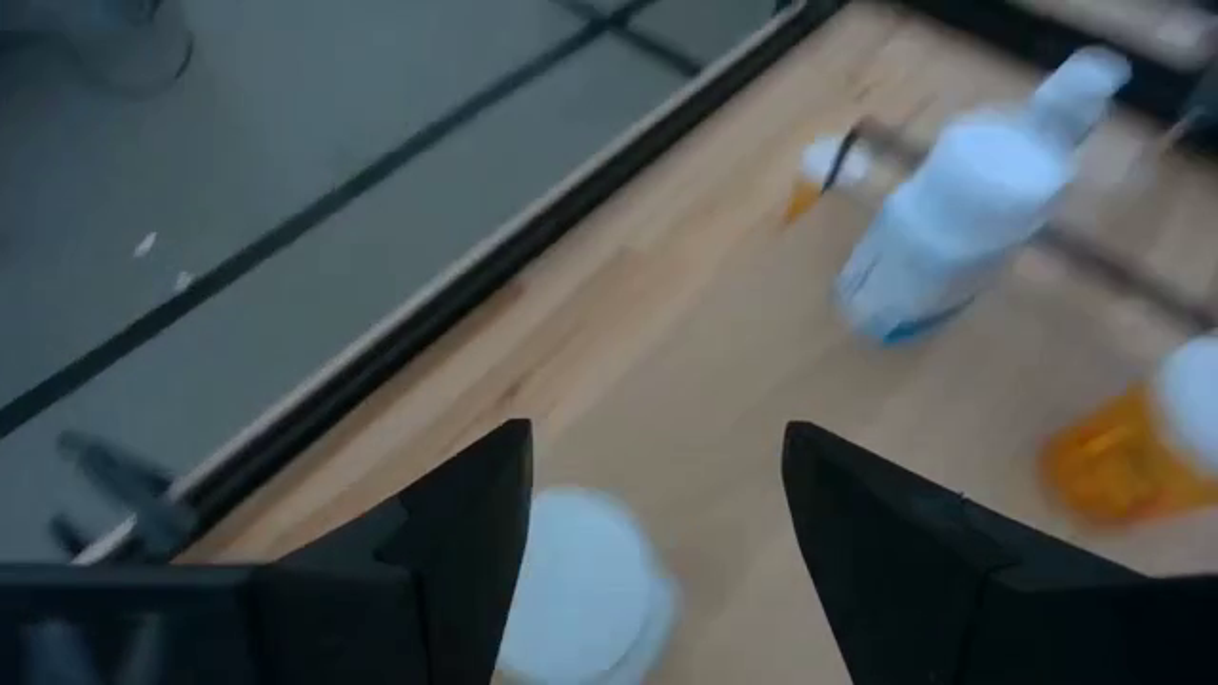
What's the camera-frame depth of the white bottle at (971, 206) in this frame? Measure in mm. 191 millimetres.
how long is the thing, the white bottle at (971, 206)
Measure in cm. 8.8 centimetres.
